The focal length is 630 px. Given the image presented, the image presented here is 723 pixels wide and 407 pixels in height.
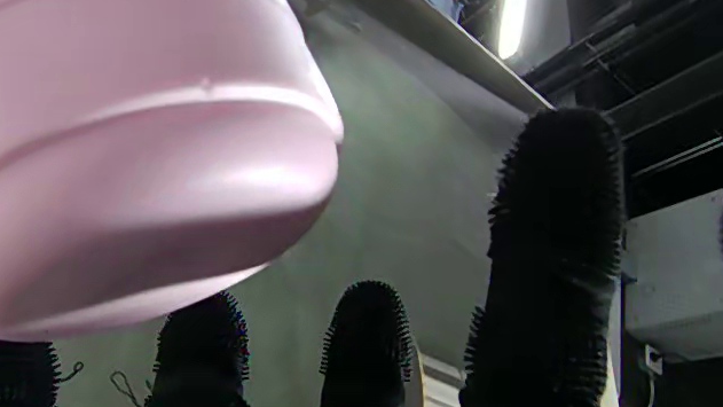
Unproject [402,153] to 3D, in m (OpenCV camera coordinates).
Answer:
(0.065, -0.082, 1.038)

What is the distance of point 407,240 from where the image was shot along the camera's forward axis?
946 mm

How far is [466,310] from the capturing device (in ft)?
3.027

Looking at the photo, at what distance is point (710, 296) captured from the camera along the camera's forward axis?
2.228 m

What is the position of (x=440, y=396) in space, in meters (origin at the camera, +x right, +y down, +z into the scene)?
(0.098, 0.245, 0.808)

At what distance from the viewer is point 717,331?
2293 millimetres

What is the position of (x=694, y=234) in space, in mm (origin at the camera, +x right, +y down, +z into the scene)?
(1217, 114, 2398)

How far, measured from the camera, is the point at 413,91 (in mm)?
1133

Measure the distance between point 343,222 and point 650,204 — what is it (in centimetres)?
231.9

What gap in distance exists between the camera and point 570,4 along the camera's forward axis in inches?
126.45

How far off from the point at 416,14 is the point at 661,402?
1.920m

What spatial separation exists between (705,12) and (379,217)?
266.9 centimetres

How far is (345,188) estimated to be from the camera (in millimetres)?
933

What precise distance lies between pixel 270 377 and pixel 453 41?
0.800 metres

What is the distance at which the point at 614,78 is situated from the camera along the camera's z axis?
10.167ft

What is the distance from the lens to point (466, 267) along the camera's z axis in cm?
97.5
